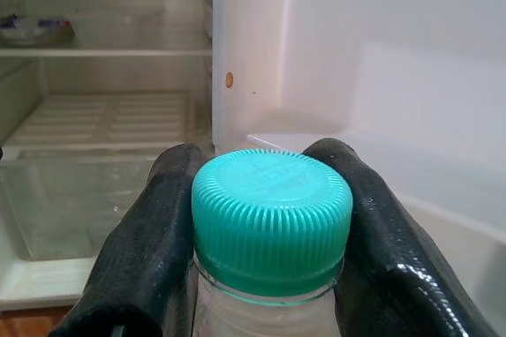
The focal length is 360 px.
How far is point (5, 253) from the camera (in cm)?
62.0
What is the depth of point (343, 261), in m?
0.070
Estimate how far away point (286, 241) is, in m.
0.059
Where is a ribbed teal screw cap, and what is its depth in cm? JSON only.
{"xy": [271, 209], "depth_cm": 6.1}
